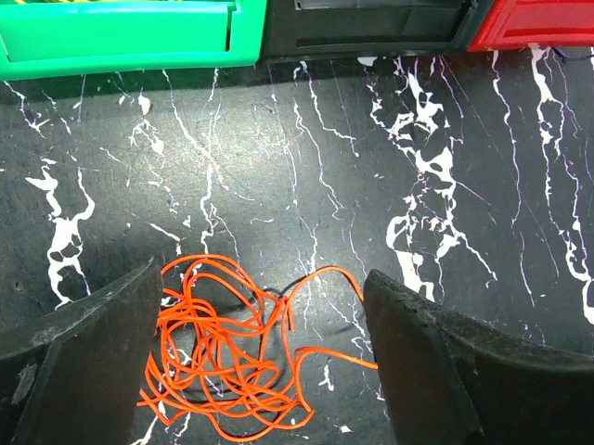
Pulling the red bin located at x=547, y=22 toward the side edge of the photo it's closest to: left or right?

right

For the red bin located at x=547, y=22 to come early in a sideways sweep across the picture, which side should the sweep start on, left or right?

right

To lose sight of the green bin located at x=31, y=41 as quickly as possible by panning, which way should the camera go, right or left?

right

